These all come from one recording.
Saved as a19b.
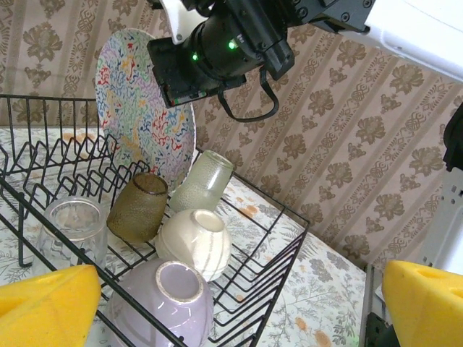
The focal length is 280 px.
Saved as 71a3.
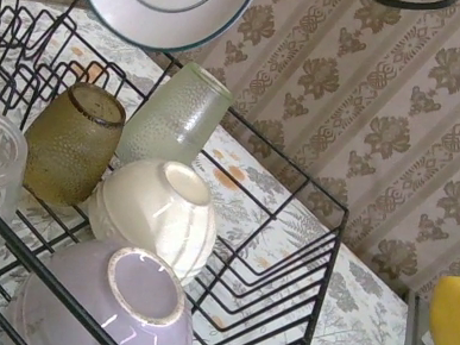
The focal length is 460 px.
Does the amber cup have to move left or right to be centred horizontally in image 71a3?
Right.

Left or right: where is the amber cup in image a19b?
Left.

